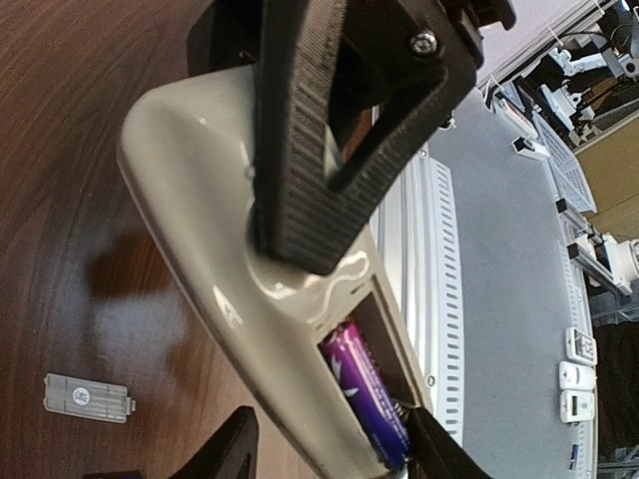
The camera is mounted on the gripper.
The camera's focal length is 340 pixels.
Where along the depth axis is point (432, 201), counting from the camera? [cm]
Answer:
around 38.8cm
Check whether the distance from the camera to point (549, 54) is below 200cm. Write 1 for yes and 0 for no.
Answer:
1
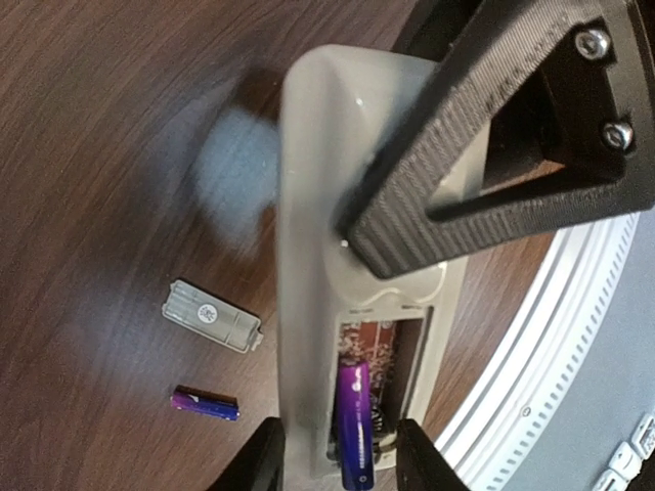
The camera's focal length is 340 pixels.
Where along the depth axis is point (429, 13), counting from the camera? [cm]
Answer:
around 7.4cm
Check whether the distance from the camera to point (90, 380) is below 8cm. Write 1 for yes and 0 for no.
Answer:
0
